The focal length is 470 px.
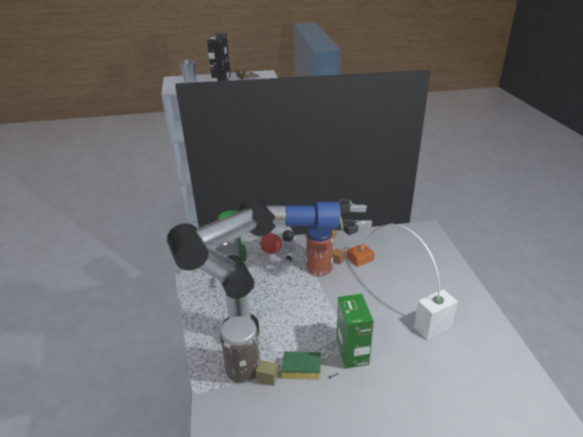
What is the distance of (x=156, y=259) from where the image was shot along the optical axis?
2.54 metres

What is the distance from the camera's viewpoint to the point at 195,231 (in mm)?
1031

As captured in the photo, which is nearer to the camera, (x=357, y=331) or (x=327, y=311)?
(x=357, y=331)

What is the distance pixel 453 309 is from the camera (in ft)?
3.87

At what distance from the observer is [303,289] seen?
1375 millimetres

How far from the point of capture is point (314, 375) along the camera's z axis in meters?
1.10

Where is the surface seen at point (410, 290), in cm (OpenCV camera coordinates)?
(35.1, 21.1, 135.7)

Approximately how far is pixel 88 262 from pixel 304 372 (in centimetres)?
181.9

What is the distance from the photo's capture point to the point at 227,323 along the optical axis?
107.9 cm

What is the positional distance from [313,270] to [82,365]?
117.0 centimetres

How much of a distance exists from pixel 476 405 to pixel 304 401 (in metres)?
0.39

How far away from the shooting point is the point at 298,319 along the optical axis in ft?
4.18

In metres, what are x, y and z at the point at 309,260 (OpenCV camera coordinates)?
(0.054, 0.127, 1.401)

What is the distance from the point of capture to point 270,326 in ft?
4.13

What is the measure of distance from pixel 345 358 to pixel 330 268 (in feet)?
1.16

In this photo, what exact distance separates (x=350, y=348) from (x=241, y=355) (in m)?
0.25

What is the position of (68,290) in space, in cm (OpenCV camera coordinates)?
(-108.8, 35.3, 236.3)

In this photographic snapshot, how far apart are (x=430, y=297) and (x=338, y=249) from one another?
37.3cm

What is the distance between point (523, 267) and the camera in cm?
239.4
